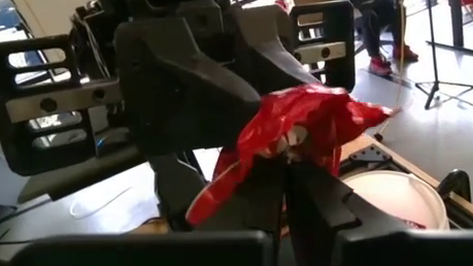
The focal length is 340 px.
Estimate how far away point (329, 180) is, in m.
0.080
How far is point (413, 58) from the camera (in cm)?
295.1
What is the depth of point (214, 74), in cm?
10.8
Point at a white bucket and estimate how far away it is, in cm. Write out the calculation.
Location: (396, 192)
Opposite edges: (352, 175), (445, 212)
Apparent size = √((445 - 352)² + (212 - 175)²) = 100 px
Physical size ≈ 12.4 cm
Depth = focal length × physical size / apparent size = 340 × 12.4 / 100 = 42.2 cm
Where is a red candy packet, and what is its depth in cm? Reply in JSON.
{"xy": [313, 109], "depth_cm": 9.0}
